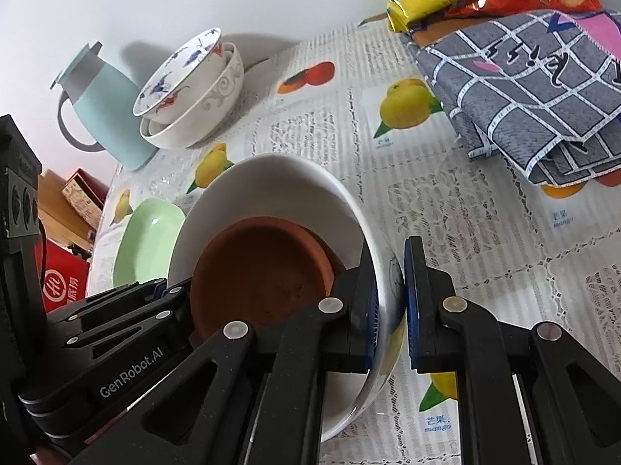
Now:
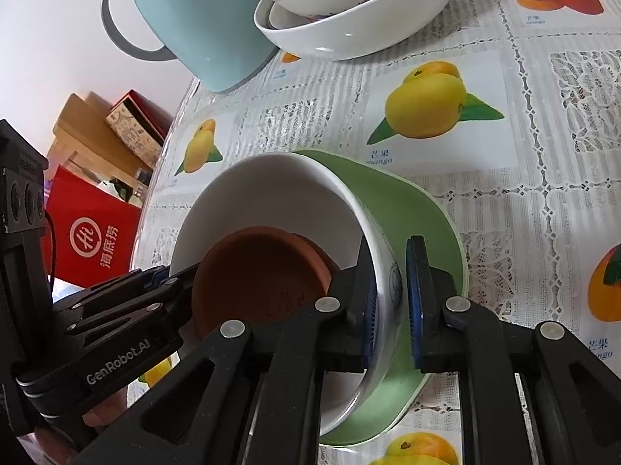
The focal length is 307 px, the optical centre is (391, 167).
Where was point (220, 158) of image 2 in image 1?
[132, 211]
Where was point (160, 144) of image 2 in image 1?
[101, 209]
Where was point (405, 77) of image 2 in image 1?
[206, 155]
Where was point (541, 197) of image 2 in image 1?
hidden
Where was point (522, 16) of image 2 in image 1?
[274, 101]
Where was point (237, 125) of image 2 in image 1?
[140, 192]
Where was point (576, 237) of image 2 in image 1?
hidden
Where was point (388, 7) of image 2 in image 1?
[187, 120]
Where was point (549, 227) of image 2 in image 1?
hidden
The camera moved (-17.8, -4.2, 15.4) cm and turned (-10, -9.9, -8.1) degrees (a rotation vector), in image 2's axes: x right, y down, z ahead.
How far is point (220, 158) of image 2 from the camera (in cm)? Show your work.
Same point in image 1: (132, 211)
Lens distortion: too large to triangulate
Depth ≈ 26.1 cm
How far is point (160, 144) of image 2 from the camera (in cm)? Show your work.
Same point in image 1: (101, 209)
Lens distortion: too large to triangulate
Depth ≈ 56.6 cm
